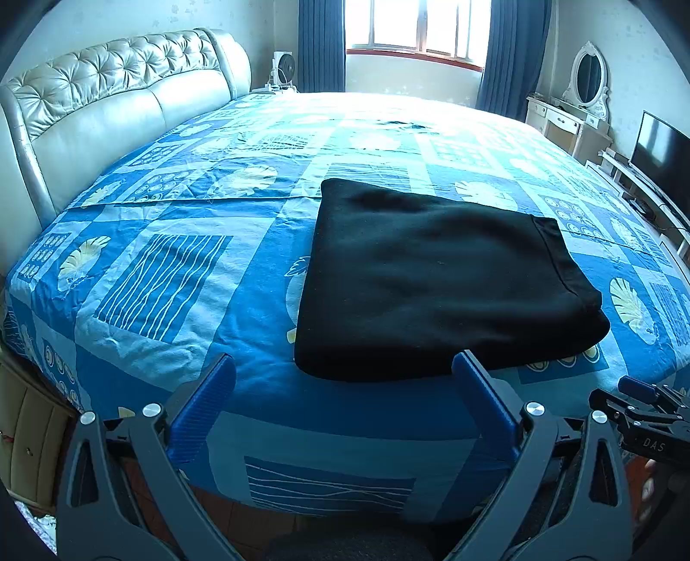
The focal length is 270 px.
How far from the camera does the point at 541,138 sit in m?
0.975

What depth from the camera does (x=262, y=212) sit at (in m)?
0.339

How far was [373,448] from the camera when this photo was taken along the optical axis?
0.483 feet

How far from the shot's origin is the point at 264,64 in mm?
1838

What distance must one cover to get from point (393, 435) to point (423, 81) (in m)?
3.268

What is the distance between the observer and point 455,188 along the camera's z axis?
1.320ft

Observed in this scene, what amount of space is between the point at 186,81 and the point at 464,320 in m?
1.448

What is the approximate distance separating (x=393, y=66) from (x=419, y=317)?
3.161 meters

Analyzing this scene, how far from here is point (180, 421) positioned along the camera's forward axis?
0.061 m

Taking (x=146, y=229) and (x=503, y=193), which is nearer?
(x=146, y=229)

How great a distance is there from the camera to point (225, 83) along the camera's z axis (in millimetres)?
1097

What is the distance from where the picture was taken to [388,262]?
0.735ft

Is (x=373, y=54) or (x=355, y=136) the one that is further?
(x=373, y=54)

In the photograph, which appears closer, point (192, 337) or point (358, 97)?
point (192, 337)

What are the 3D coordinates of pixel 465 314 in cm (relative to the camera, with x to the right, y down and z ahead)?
(9.4, 2.7, 19.0)

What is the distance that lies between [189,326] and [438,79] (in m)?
3.281

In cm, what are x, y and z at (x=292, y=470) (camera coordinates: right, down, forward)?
(-3.4, 12.5, 13.8)

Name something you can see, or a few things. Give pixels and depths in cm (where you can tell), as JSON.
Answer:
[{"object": "black pants", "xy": [439, 276], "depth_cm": 21.7}, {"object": "blue patterned bed sheet", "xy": [172, 276], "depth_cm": 25.2}, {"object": "TV", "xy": [660, 151]}, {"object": "padded cream headboard", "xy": [108, 99]}, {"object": "small fan", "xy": [283, 67], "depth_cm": 190.0}]
